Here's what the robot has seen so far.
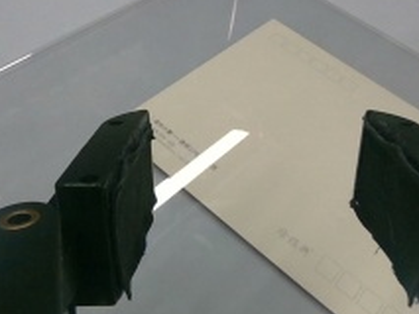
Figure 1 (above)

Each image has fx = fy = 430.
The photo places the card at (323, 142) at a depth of 21.7 cm.
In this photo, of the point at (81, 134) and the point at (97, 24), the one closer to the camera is the point at (81, 134).
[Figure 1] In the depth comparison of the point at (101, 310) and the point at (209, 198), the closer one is the point at (101, 310).
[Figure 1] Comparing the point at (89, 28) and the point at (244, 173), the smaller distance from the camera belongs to the point at (244, 173).
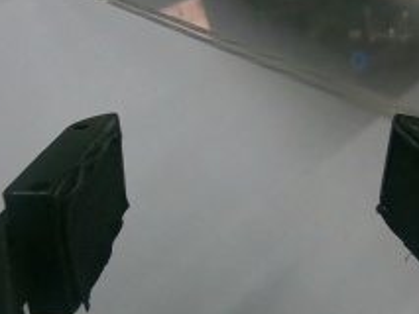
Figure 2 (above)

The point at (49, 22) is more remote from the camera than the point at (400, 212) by 14.4 cm.
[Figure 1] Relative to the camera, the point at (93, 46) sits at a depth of 24.2 cm.
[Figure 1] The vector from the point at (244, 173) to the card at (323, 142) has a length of 4.8 cm.
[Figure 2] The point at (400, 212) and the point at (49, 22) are 21.3 cm apart.
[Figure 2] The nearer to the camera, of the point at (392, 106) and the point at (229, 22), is the point at (392, 106).
